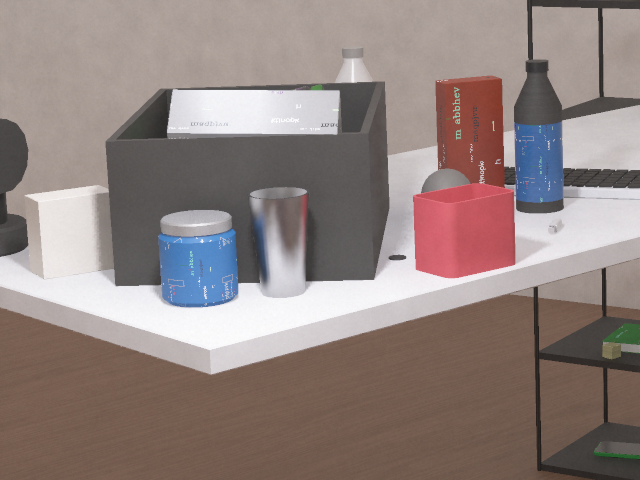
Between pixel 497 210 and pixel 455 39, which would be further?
pixel 455 39

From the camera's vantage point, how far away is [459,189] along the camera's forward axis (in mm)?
2343

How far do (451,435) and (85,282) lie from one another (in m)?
1.84

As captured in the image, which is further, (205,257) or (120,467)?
(120,467)

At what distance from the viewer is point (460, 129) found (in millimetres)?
2608

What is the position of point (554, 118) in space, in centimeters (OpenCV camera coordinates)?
(30.2, -15.6, 256.5)

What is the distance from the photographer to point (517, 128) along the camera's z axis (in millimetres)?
2579

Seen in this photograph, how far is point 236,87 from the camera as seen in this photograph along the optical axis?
2637 mm

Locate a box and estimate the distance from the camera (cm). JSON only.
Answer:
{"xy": [69, 231], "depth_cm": 235.5}

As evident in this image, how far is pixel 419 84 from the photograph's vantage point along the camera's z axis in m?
5.16

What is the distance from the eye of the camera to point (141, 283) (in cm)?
230.2

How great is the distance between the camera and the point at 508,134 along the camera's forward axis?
3.17 m

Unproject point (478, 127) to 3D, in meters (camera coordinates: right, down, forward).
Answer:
(0.208, -0.148, 2.615)

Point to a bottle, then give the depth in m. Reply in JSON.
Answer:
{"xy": [538, 143], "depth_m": 2.566}

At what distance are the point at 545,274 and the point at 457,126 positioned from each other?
13.25 inches

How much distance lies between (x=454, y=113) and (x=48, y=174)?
3.50 m

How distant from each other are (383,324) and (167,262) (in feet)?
0.81

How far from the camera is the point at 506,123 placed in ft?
16.54

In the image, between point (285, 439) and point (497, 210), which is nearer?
point (497, 210)
